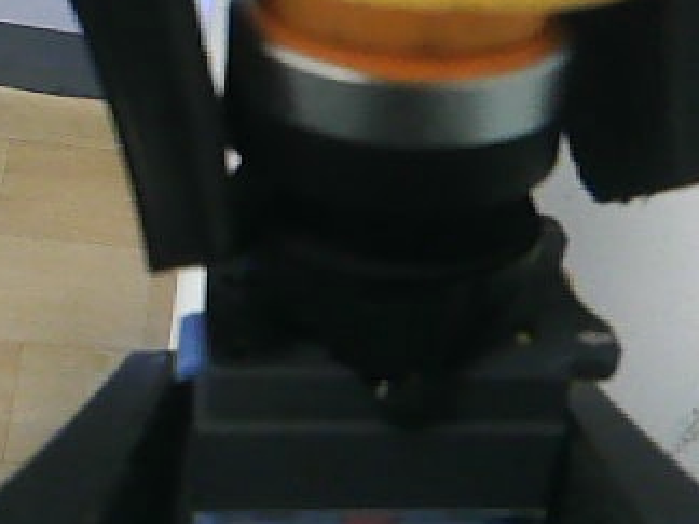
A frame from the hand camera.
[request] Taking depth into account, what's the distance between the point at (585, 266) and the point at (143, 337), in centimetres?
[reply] approximately 80.7 centimetres
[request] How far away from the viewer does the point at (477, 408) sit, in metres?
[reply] approximately 0.098 metres
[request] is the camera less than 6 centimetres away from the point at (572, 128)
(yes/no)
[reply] no
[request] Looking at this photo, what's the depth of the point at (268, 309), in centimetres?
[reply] approximately 9.5 centimetres
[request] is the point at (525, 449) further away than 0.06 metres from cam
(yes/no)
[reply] yes
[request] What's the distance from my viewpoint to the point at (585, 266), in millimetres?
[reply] approximately 395 millimetres
